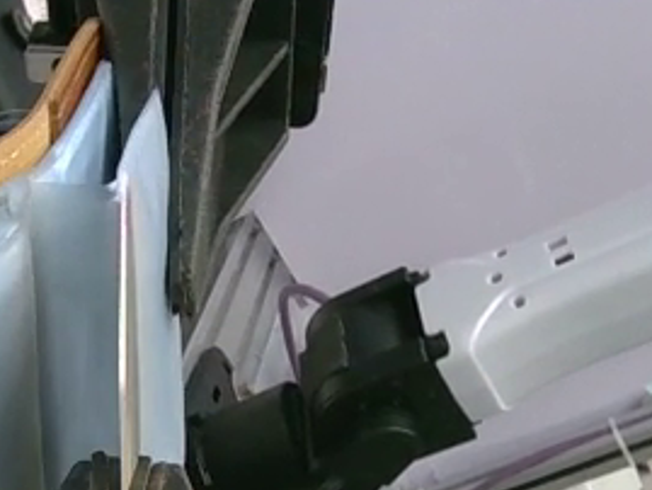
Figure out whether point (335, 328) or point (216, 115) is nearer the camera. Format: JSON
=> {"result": "point (216, 115)"}
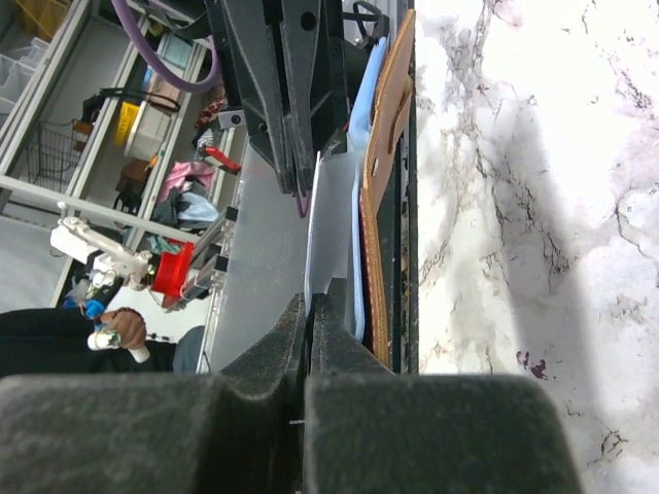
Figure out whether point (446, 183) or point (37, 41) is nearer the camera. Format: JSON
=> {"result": "point (446, 183)"}
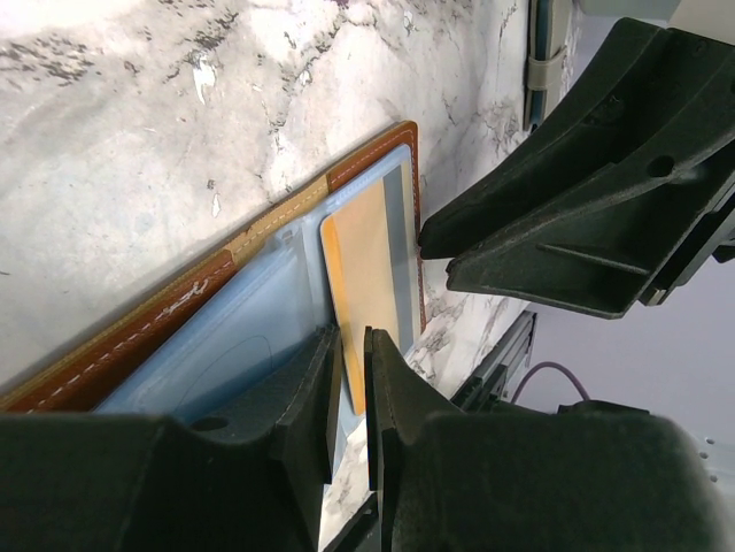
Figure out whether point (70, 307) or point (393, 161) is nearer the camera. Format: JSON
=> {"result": "point (70, 307)"}
